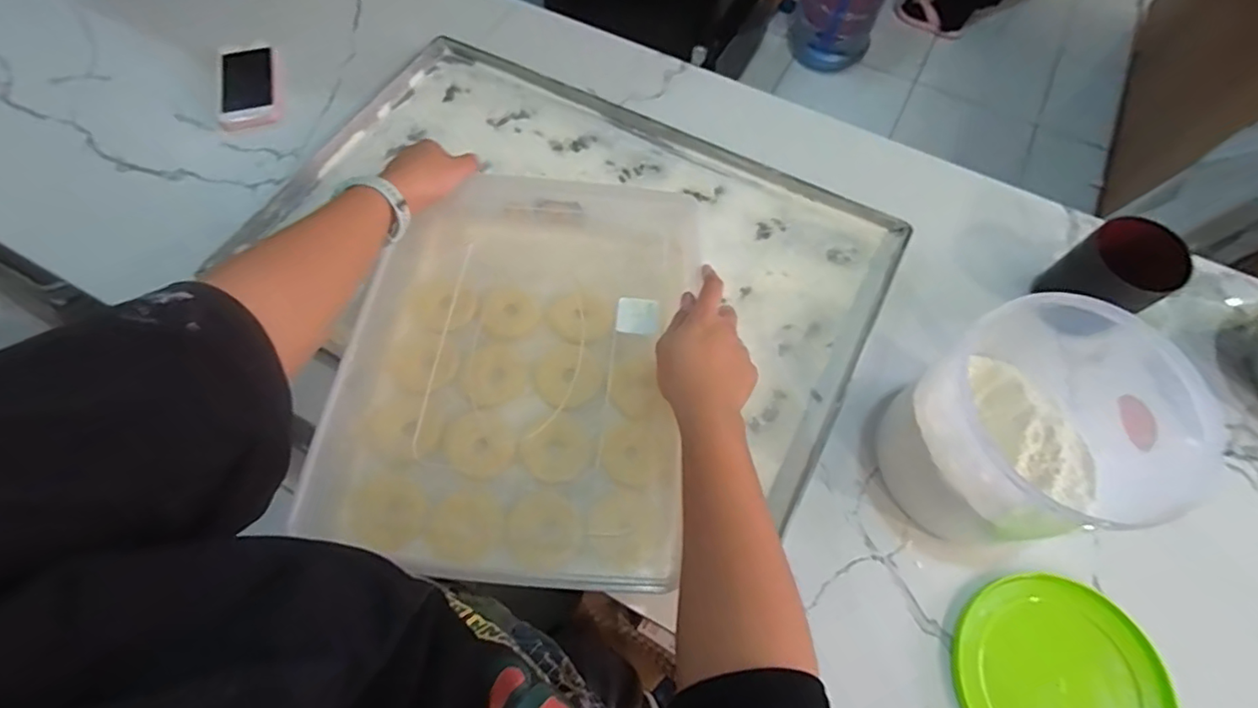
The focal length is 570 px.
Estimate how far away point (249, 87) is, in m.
0.696
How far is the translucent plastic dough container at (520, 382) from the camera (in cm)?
49.8
